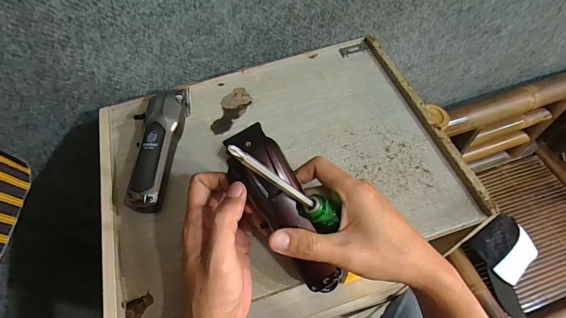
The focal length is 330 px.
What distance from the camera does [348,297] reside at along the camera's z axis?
1.890ft

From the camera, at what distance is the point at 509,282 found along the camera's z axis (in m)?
0.770

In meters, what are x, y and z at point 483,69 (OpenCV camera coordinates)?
(0.442, -0.197, 0.738)

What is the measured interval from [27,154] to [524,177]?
123.3cm

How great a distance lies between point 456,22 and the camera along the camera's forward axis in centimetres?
59.3

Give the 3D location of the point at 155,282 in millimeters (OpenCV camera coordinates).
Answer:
(-129, 125, 338)

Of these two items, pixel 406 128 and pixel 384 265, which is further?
pixel 406 128

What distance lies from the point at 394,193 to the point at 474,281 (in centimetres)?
54.2

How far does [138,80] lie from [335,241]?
373mm

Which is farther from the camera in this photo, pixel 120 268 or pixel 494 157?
pixel 494 157

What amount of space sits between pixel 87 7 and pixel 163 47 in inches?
3.84

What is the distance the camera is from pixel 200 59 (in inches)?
19.23

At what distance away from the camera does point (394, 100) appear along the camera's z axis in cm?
43.5

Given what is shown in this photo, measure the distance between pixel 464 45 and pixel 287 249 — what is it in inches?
23.35

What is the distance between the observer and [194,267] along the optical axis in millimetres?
267

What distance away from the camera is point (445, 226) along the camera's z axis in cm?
34.4

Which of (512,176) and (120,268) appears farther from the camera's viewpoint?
(512,176)

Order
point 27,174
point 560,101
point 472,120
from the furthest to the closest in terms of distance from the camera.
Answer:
point 560,101, point 472,120, point 27,174

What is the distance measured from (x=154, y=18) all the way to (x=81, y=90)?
152mm

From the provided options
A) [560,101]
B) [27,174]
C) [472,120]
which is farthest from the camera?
[560,101]

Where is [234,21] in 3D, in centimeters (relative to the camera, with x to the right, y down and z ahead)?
(-6.7, -18.9, 45.8)

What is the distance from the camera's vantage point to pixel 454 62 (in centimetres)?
68.5

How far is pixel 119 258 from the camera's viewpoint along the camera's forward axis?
35.1 cm
